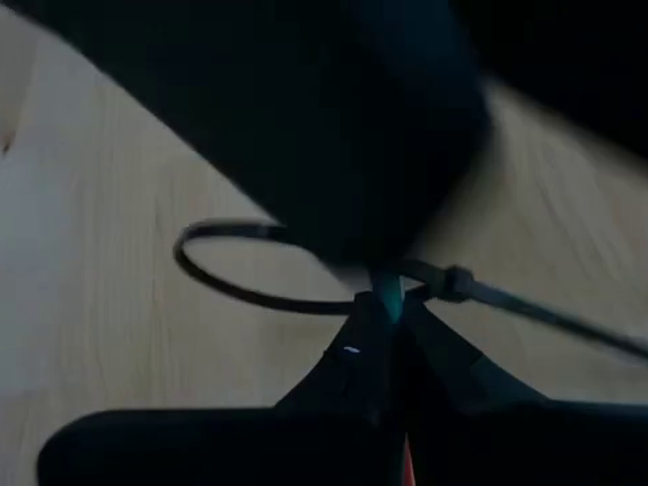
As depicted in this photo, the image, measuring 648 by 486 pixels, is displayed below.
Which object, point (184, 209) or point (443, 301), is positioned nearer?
point (443, 301)

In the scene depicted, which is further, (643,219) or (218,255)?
(218,255)

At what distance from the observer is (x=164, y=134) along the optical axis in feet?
0.70

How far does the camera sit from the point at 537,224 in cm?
15.2

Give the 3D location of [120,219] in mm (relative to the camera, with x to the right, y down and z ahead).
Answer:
(-90, -10, 198)

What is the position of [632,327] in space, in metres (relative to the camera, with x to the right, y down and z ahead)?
(0.096, 0.026, 0.131)

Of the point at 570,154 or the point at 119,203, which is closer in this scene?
the point at 570,154

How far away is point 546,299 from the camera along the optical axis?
5.55 inches

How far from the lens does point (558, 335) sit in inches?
5.34

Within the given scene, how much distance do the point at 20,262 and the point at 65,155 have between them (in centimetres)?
5.8

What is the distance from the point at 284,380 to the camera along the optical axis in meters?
0.15

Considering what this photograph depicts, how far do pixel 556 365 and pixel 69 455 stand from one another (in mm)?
134

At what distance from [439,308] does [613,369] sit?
0.06m

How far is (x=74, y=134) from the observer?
0.754ft

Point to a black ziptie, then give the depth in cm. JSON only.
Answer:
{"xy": [258, 270], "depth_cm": 17.0}

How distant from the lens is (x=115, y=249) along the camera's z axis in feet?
0.63

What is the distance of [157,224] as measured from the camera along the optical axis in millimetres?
191
